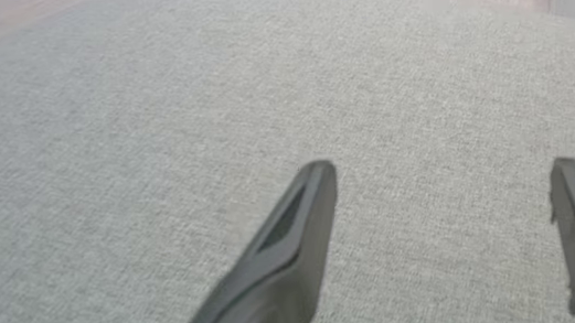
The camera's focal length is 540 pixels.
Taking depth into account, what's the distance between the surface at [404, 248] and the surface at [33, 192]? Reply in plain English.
As the crow flies, the surface at [404, 248] to the surface at [33, 192] is 15.2 cm.
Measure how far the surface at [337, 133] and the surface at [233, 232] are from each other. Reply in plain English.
The distance of the surface at [337, 133] from the surface at [233, 232] is about 7.2 cm.
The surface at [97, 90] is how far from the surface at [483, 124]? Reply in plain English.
The real-world distance between the surface at [483, 124] and the surface at [97, 90] is approximately 20.1 cm.
